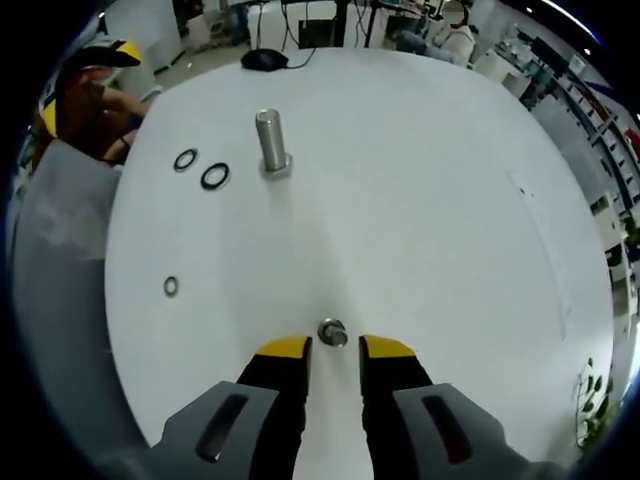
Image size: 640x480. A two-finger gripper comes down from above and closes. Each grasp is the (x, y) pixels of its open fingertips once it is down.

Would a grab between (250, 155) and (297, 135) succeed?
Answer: Yes

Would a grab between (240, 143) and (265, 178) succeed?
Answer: No

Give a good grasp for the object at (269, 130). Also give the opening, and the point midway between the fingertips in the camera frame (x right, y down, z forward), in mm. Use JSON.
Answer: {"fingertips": [[257, 153], [283, 130]], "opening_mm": 34, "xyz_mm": [-49, -88, 162]}

